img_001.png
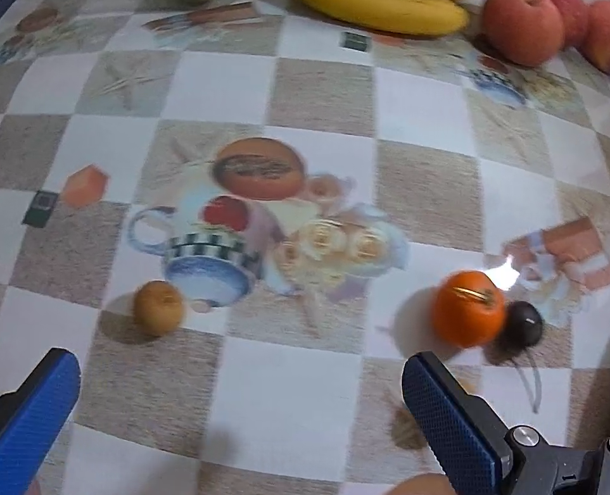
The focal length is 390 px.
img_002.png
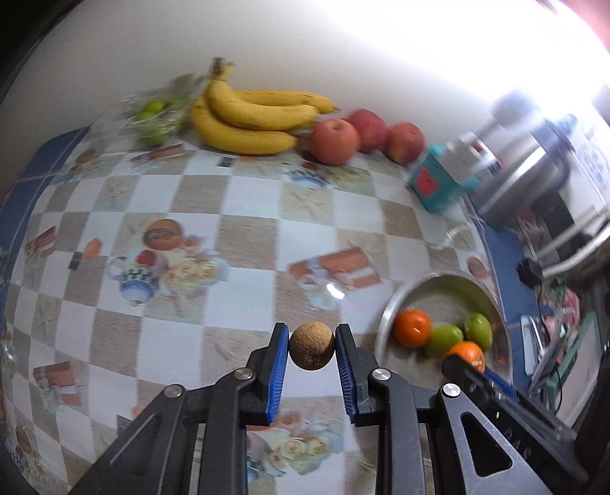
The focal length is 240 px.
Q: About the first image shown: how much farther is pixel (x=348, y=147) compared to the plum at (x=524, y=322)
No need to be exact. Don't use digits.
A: forty-six millimetres
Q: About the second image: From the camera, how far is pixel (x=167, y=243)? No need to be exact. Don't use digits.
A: two hundred sixteen millimetres
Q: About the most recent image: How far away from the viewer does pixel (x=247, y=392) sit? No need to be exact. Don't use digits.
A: seventy-two millimetres
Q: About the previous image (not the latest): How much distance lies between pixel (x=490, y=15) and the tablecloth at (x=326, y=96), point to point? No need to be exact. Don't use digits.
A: one hundred sixty-four millimetres
